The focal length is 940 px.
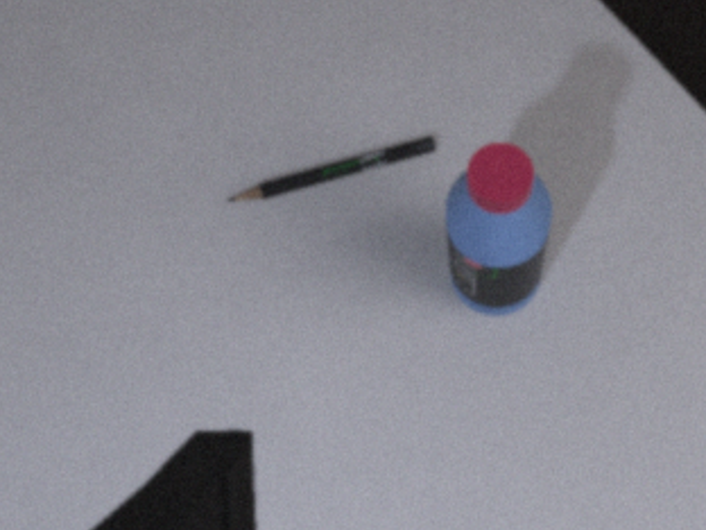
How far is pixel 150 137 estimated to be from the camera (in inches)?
23.32

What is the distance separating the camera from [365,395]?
1.698 feet

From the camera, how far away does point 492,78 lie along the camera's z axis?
578 mm

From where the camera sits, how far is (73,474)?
0.52 metres

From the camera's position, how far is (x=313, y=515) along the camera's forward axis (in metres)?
0.50

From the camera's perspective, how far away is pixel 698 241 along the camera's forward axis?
0.52 meters

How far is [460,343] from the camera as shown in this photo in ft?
1.71

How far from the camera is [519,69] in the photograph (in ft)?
1.90
